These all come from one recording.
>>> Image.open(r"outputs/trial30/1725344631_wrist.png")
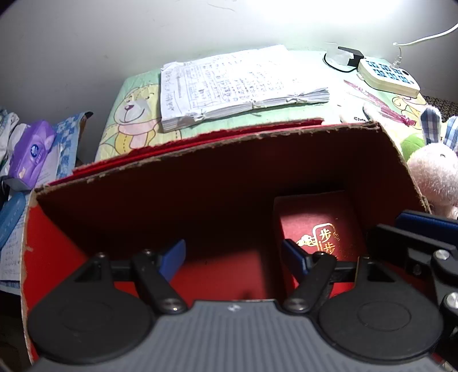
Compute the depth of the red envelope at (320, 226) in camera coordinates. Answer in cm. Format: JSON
{"result_cm": 18.8}
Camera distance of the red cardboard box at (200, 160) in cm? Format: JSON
{"result_cm": 14.0}
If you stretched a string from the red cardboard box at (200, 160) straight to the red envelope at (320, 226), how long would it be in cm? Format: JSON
{"result_cm": 12.7}
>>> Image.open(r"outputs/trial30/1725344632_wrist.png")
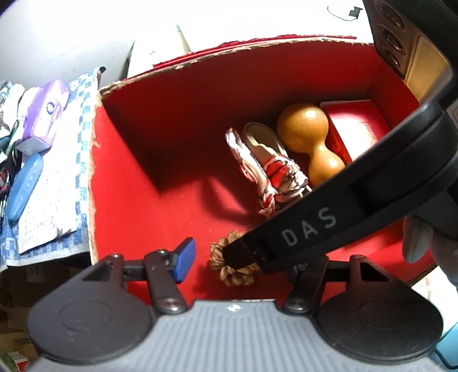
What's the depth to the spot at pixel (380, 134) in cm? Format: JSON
{"result_cm": 20.1}
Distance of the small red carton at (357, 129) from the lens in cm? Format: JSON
{"result_cm": 20.4}
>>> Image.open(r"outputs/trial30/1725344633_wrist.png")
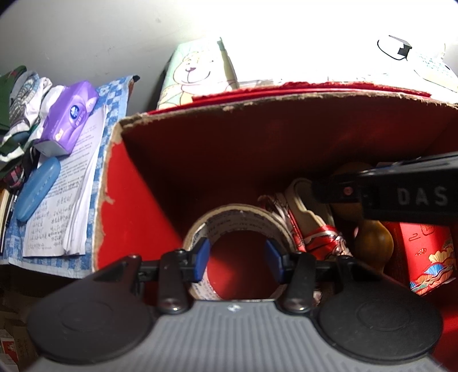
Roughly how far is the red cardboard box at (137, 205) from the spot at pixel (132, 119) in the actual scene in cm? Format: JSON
{"result_cm": 5.7}
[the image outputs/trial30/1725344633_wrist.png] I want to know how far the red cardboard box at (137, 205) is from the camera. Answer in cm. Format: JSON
{"result_cm": 13.2}
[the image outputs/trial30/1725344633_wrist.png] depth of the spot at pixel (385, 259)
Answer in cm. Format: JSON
{"result_cm": 15.2}
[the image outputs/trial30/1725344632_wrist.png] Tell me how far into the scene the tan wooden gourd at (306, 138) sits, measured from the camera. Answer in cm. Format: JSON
{"result_cm": 20.5}
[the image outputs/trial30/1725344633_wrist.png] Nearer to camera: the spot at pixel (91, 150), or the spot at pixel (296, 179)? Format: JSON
{"result": "spot at pixel (296, 179)"}
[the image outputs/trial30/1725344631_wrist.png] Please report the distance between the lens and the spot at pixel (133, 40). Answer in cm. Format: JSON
{"result_cm": 36.0}
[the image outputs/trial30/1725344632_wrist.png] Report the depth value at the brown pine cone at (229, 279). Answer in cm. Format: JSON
{"result_cm": 17.9}
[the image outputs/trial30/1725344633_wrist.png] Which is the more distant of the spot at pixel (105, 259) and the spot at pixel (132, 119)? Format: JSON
{"result": "spot at pixel (132, 119)"}
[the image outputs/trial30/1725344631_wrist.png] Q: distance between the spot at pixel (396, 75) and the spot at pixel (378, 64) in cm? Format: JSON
{"result_cm": 5.6}
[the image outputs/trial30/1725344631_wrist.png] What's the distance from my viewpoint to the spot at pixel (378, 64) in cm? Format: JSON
{"result_cm": 38.0}
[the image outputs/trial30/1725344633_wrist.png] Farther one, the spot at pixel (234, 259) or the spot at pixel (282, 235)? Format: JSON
{"result": "spot at pixel (234, 259)"}
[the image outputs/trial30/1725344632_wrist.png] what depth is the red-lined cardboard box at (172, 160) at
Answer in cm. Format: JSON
{"result_cm": 25.2}
